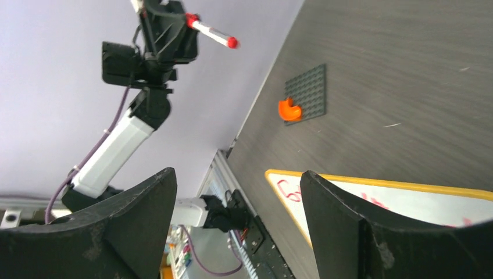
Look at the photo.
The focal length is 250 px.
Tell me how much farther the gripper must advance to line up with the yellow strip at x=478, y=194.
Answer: 0.011 m
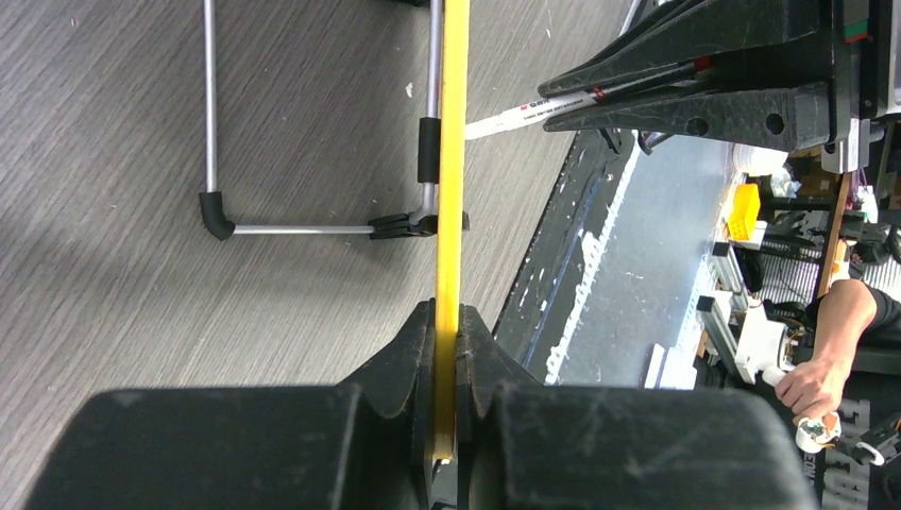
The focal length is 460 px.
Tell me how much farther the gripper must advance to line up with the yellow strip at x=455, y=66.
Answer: 0.022 m
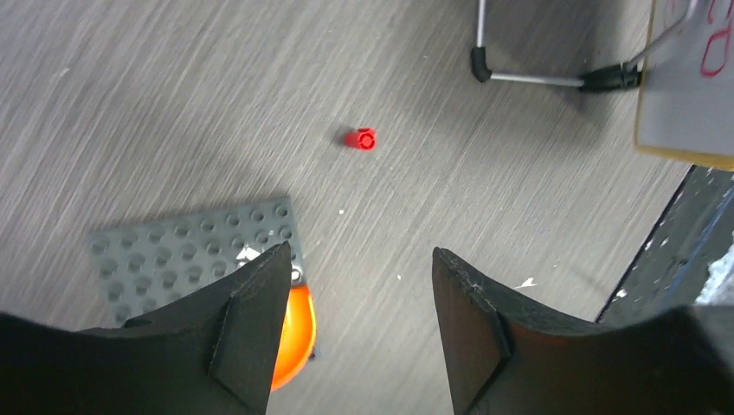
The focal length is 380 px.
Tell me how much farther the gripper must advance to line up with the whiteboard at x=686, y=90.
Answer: 0.113 m
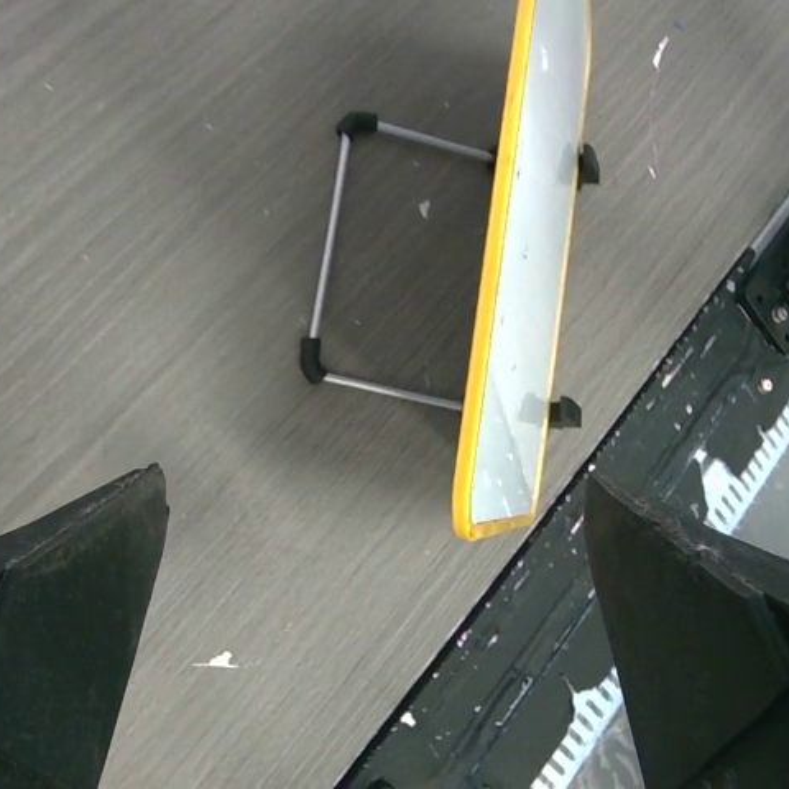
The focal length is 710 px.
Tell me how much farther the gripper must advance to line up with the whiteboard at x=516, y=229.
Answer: 0.125 m
